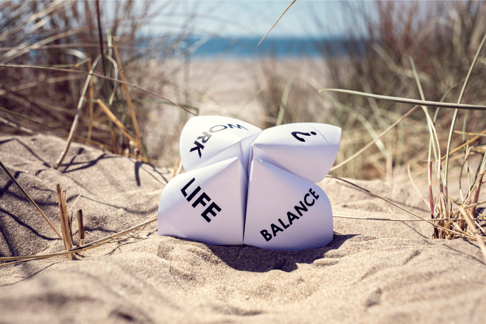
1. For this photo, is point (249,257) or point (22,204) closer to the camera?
point (249,257)
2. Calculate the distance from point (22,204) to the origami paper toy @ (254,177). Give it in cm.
15.4 cm
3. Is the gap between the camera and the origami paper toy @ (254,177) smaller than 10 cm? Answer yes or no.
no
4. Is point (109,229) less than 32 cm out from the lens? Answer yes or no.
yes
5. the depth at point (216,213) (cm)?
19.9 cm
